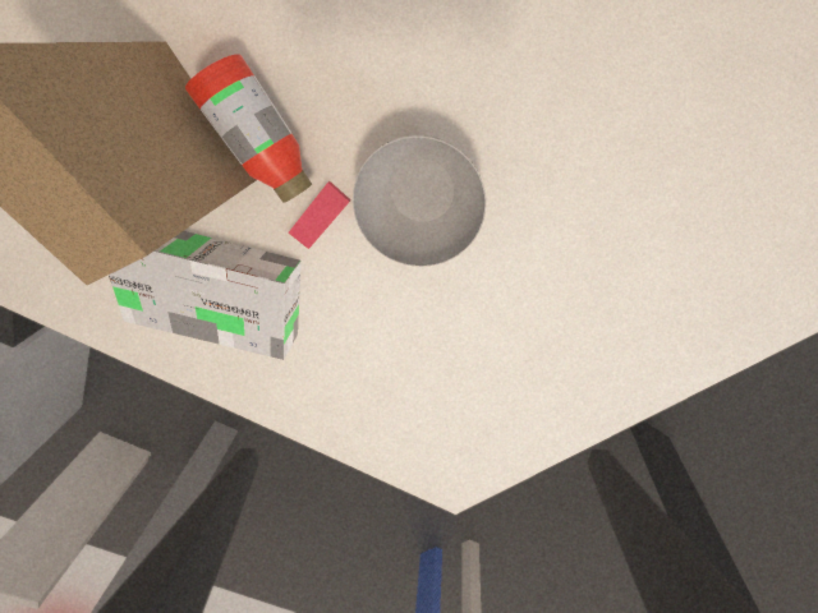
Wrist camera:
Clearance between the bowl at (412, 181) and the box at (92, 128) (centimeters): 9.8 cm
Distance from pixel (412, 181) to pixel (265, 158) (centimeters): 11.8 cm
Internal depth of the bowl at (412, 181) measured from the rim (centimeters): 3.8 cm
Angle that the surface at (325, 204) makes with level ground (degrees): 0°
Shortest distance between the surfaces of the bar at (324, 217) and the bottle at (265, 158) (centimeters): 1.2 cm
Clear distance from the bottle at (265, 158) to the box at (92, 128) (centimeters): 1.0 cm
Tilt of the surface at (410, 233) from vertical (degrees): 47°
